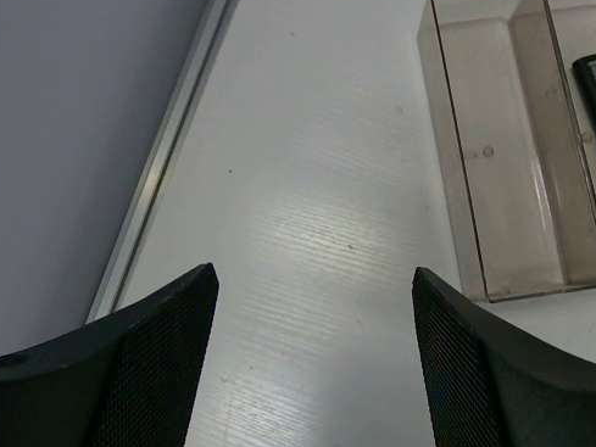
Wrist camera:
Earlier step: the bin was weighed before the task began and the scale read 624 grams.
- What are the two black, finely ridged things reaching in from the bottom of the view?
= The gripper's fingers
- what depth is the spot at 316,76 at
In centimetres, please. Just the number.
= 38.4
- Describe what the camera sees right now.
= The view looks down on a pale, slightly marked surface with a straight edge running along its left side and a plain grey area beyond it. A see-through tray with dividers sits at the upper right, with part of a dark object visible at the edge of the picture. Two dark gripper fingers are in the foreground, with nothing held between them.
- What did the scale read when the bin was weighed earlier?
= The scale read 624 grams.
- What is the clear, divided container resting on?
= It is resting on a pale, flat surface.
